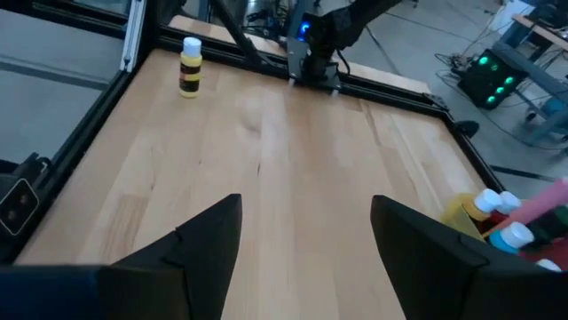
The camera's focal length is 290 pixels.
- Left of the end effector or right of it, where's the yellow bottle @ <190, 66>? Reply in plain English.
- The yellow bottle @ <190, 66>? left.
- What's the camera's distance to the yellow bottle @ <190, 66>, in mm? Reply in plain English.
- 474 mm, roughly.
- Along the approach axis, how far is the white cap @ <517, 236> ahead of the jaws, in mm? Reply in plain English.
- Approximately 206 mm.
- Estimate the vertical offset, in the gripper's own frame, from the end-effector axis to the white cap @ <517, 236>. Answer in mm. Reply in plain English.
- Move the gripper 161 mm down.
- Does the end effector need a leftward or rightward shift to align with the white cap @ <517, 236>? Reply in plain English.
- Confirmed: right.
